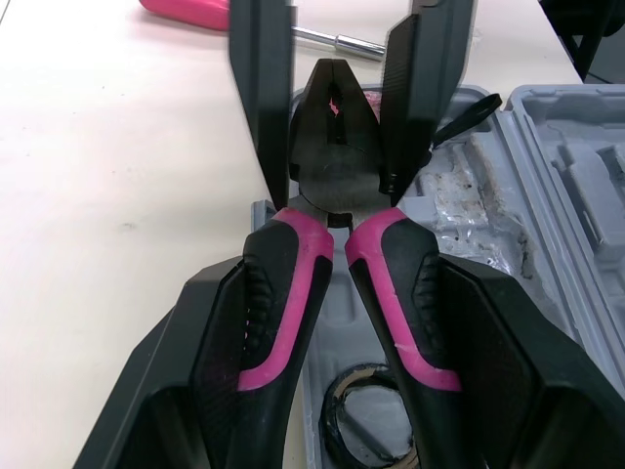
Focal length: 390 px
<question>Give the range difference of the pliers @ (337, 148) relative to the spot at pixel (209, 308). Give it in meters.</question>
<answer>0.038 m</answer>
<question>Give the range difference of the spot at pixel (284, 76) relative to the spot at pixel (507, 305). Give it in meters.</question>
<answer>0.027 m</answer>
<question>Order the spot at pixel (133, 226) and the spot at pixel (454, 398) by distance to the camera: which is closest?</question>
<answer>the spot at pixel (454, 398)</answer>
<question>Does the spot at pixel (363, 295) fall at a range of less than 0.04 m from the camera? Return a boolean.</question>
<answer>false</answer>
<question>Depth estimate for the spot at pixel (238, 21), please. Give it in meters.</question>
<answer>0.092 m</answer>
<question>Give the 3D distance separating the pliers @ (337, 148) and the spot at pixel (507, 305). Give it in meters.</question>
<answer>0.062 m</answer>
